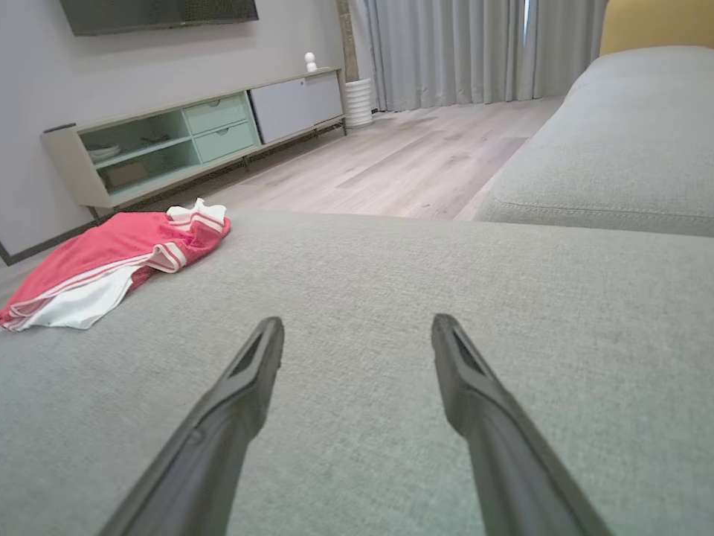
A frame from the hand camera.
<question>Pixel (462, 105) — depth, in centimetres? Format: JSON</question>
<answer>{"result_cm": 347.8}</answer>
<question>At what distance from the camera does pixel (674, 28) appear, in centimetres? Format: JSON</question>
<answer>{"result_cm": 191.8}</answer>
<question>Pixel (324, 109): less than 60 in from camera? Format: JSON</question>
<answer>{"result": false}</answer>
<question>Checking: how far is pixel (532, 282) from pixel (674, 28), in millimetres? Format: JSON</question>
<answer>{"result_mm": 2578}</answer>
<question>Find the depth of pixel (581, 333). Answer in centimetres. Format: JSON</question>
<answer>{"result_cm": 20.6}</answer>
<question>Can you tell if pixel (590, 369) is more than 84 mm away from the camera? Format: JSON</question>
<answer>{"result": true}</answer>
